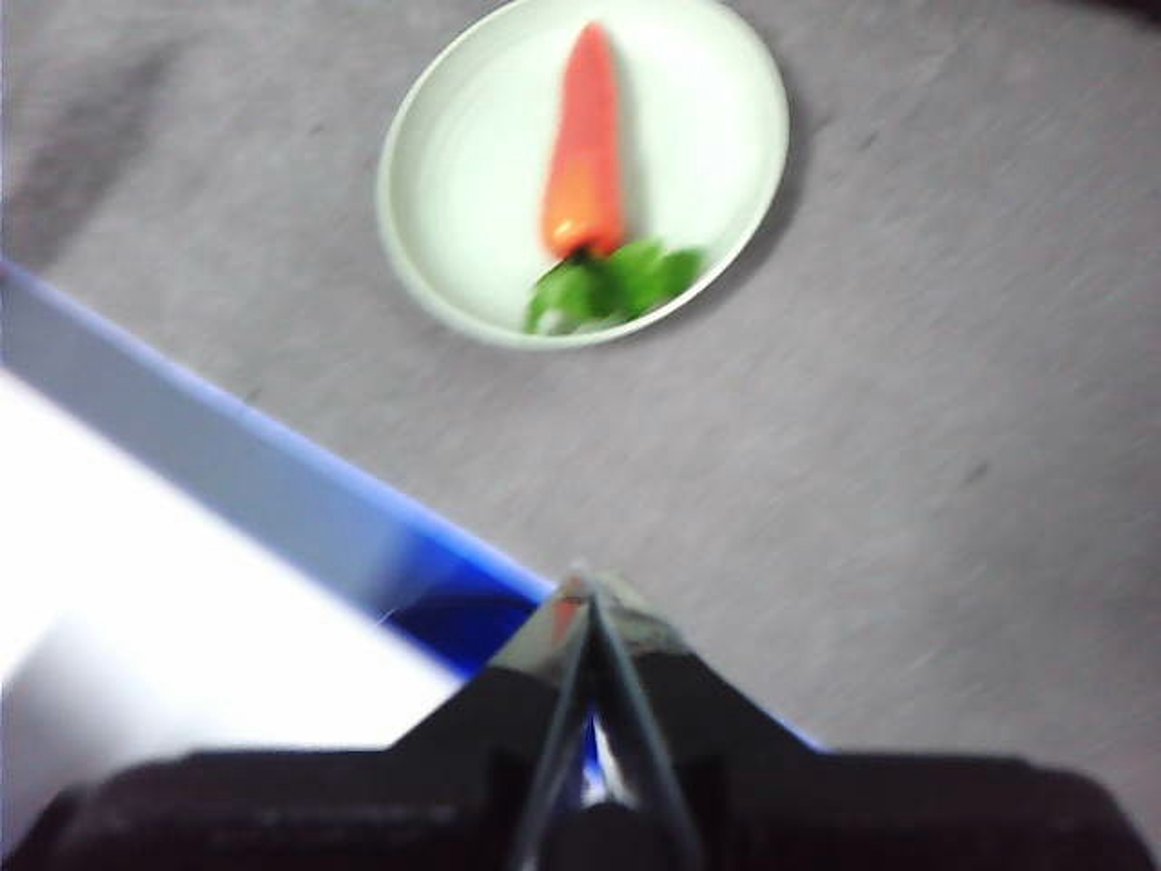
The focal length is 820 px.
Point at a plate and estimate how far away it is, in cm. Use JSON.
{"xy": [702, 98], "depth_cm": 40.9}
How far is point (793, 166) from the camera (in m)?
0.394
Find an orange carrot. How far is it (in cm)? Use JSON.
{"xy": [583, 198], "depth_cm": 36.6}
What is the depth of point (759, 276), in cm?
38.2
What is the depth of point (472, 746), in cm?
7.8
